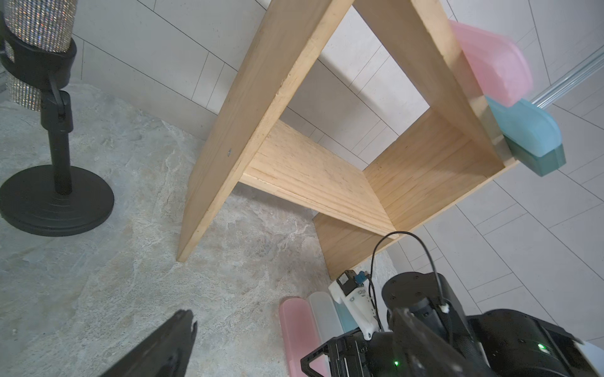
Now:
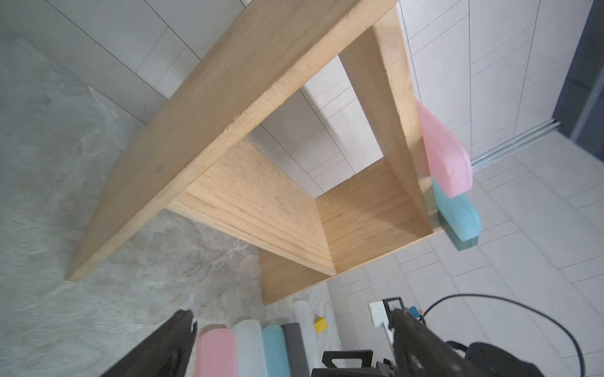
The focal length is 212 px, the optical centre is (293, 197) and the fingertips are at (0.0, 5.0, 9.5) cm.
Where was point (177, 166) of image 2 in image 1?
[242, 143]
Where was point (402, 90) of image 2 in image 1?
[428, 6]
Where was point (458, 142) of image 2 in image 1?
[505, 40]
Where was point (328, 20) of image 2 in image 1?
out of view
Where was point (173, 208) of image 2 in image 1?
[244, 180]
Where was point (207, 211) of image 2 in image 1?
[270, 180]
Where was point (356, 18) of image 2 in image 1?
out of view
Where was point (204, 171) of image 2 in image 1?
[264, 137]
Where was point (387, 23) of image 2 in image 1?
out of view
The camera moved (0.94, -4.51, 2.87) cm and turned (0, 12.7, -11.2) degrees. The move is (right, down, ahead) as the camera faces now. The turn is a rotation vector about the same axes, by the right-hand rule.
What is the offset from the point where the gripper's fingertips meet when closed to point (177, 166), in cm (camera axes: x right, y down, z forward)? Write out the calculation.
Same point in image 1: (242, 143)
Lens distortion: small
With the camera's turn undone = (242, 143) rotated by (0, -12.7, 11.2) degrees = (202, 124)
Disparity in y = 124 - 166 = -42 px
Pixels from centre = 124 - 197 = -73 px
Depth = (focal length * move down - pixels from centre * move ahead) / disparity = (212 * (-4.51) - (-73) * 2.87) / (-42) = (-956.12 - (-209.51)) / (-42) = -746.61 / (-42) = 17.8 cm
Right of the camera = (x - centre x) * depth / focal length = (177 - 293) * 17.8 / 212 = -9.7 cm
Down from the camera = (y - centre y) * depth / focal length = (166 - 197) * 17.8 / 212 = -2.6 cm
Offset = (right, down, depth) - fingertips = (-9.7, -2.6, 17.8) - (0.0, 5.0, 9.5) = (-9.7, -7.6, 8.3) cm
If I closed now, would that point be between the fingertips? no
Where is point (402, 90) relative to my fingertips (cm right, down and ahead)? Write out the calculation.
Same point in image 1: (428, 6)
Lens distortion: small, but non-square pixels can throw off triangulation
Depth by eye ~ 15.8 cm
Right of the camera ~ 8.1 cm
Down from the camera ~ -7.5 cm
Offset = (right, down, depth) - fingertips = (8.1, -7.5, 15.8) - (0.0, 5.0, 9.5) = (8.1, -12.5, 6.3) cm
If I closed now, would that point be between the fingertips? no
